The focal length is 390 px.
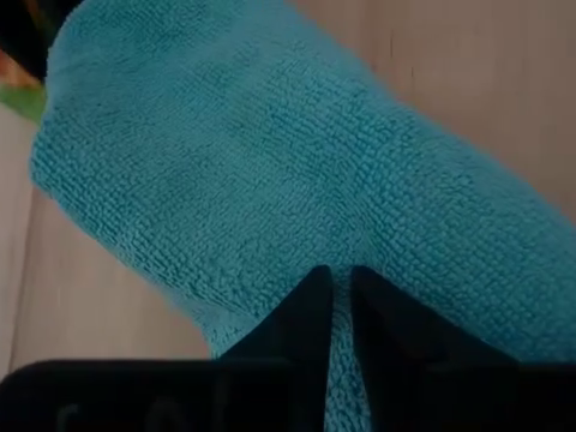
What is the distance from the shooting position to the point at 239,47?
13.8 centimetres

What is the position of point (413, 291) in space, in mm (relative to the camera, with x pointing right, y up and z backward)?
(33, -19, -99)

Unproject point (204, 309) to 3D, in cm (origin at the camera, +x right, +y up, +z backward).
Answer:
(-2.5, -2.8, -12.0)

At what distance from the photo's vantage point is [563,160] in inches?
4.28

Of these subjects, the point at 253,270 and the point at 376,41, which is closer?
the point at 253,270

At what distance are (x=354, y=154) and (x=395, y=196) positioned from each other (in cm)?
1.8

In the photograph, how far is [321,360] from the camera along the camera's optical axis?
2.63 inches

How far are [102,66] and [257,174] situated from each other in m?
0.073

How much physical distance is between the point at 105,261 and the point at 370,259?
13.9 centimetres

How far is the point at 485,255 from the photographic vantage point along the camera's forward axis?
0.311ft

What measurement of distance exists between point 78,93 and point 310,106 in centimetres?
8.2

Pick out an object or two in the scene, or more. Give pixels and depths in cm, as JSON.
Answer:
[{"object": "teal towel", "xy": [285, 180], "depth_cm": 12.1}]

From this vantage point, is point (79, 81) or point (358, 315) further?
point (79, 81)

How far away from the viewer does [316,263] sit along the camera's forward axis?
0.362 ft

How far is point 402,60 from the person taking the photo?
5.28 inches

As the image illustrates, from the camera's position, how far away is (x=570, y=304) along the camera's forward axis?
0.285 ft

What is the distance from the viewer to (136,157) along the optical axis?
0.434 feet

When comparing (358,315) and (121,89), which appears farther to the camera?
(121,89)
